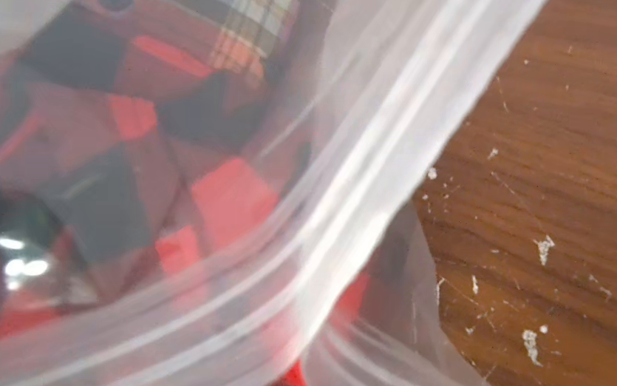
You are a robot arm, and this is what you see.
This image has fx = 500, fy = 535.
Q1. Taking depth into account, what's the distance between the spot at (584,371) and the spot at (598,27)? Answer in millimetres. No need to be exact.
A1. 163 mm

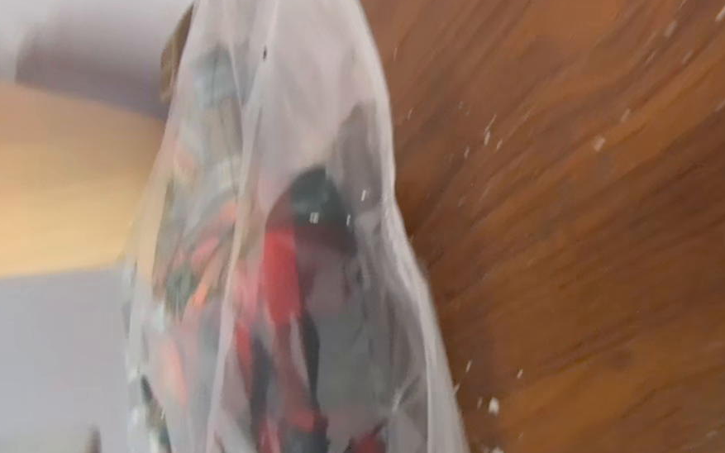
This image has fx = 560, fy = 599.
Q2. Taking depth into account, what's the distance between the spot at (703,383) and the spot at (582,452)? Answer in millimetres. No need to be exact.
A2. 44 mm

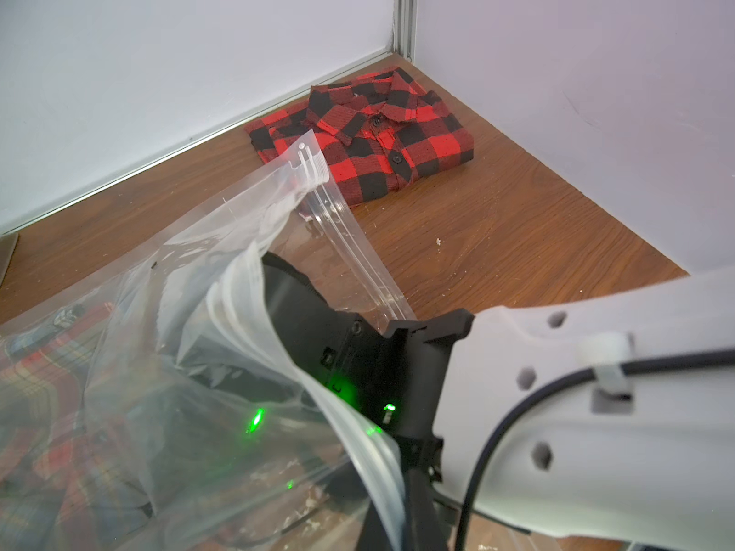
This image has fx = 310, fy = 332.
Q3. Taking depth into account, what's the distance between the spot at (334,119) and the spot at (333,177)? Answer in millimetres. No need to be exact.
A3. 105 mm

